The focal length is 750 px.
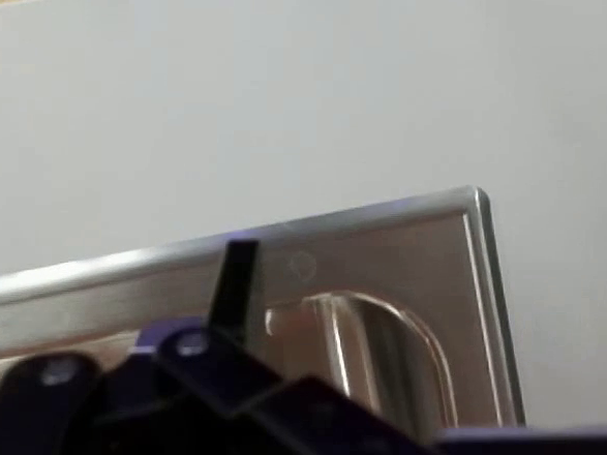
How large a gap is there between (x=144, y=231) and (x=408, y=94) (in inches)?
5.11

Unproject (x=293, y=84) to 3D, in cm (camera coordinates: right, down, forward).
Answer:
(-0.4, -6.2, 32.4)

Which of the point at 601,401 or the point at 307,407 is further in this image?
the point at 601,401

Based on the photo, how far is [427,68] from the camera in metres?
0.327

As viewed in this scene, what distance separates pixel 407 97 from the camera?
0.328 meters

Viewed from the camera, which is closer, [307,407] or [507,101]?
[307,407]

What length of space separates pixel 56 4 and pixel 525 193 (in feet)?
0.720

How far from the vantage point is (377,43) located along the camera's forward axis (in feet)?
1.064

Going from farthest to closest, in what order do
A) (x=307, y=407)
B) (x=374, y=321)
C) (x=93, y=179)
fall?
(x=374, y=321)
(x=93, y=179)
(x=307, y=407)

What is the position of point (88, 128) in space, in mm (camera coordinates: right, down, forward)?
(-91, -42, 322)

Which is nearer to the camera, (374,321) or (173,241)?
(173,241)

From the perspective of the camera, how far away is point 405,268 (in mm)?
335

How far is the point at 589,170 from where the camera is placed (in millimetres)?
337

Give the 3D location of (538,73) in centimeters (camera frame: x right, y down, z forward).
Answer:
(10.5, -6.9, 33.0)

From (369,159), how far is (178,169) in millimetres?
83

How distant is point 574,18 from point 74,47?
218mm

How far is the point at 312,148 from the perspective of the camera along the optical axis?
0.328 metres

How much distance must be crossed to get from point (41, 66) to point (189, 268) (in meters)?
0.106

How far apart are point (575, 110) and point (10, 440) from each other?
296mm

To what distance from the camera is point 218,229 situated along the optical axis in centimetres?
33.1

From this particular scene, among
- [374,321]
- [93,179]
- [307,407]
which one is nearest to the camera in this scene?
[307,407]

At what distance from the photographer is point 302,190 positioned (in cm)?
33.1

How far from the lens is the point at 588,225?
13.38 inches
